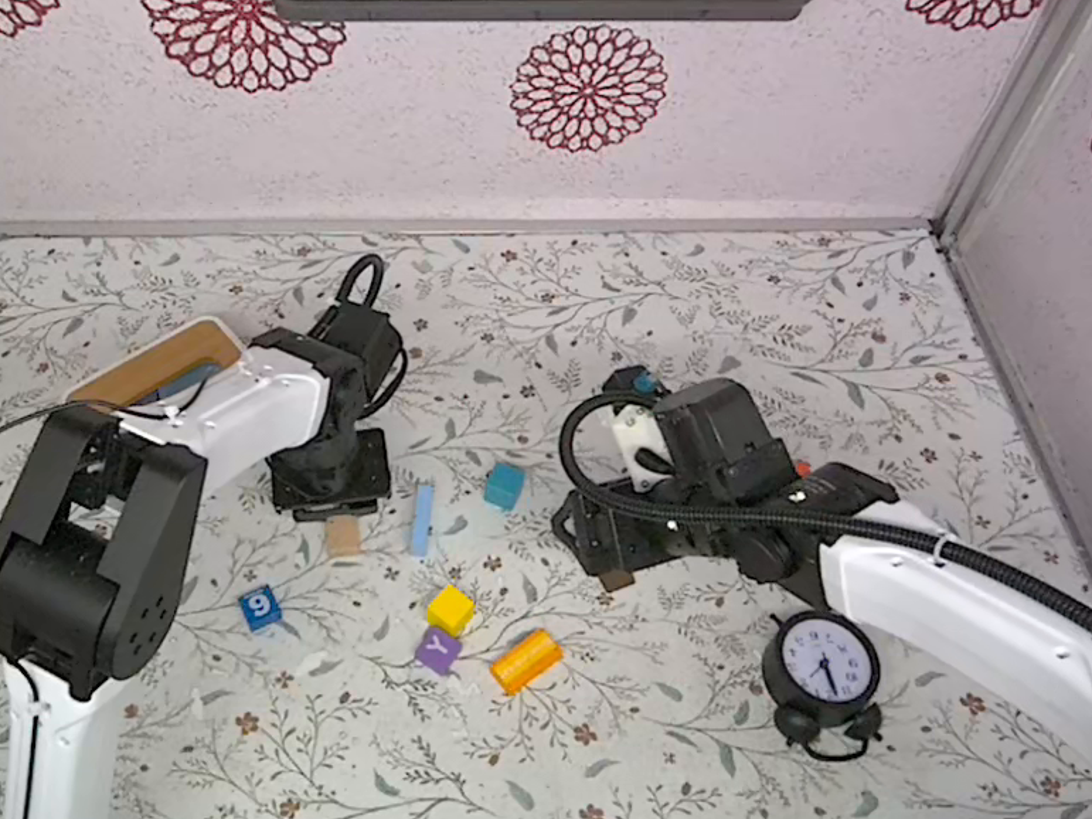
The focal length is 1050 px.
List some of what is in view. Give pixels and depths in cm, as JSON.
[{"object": "purple letter Y cube", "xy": [436, 649], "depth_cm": 90.3}, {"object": "yellow wooden cube", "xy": [452, 612], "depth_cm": 91.6}]
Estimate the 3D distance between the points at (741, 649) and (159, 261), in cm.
74.0
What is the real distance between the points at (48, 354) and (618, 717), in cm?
67.9
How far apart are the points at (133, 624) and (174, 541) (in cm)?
4.6
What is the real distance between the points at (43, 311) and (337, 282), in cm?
32.8
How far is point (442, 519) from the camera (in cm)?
99.8
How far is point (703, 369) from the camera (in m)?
1.12
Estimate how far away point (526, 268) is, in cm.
120.9
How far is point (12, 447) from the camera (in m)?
1.05
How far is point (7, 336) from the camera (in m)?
1.14
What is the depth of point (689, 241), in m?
1.23
